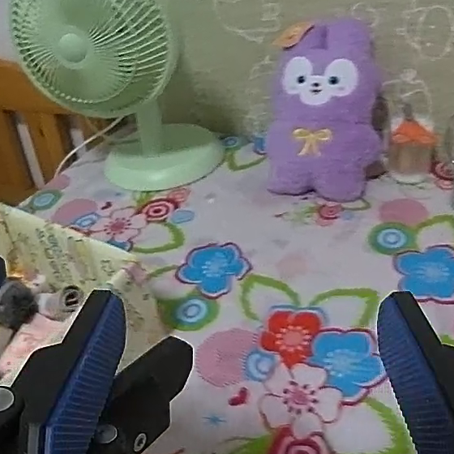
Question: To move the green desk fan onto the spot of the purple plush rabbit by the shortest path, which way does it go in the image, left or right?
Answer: Right.

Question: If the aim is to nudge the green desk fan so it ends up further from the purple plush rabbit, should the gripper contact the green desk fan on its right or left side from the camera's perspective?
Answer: Right.

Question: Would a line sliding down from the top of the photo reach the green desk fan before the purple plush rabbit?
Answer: Yes.

